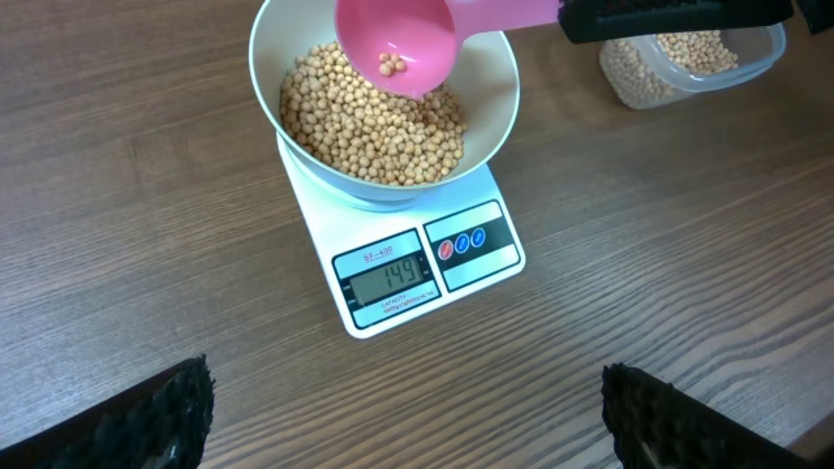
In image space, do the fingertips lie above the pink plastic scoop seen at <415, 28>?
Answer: No.
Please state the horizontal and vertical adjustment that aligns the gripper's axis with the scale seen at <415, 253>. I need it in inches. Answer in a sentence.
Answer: It's 0.1 inches left and 3.1 inches down in the gripper's frame.
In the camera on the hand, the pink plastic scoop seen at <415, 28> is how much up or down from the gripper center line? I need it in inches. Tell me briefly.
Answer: Roughly 2.9 inches up.
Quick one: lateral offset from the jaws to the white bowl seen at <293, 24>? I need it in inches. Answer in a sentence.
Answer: I'd say 3.2 inches left.
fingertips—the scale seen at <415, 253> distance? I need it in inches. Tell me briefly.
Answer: Something like 8.8 inches.
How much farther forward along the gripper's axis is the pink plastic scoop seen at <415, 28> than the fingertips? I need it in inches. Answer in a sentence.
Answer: It's 7.3 inches.
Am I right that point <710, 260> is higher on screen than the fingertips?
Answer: Yes.
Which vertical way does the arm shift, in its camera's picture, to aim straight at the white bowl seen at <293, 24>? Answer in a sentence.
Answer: Move the hand up.
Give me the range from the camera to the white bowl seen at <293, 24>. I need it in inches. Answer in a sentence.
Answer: I'd say 10.9 inches.
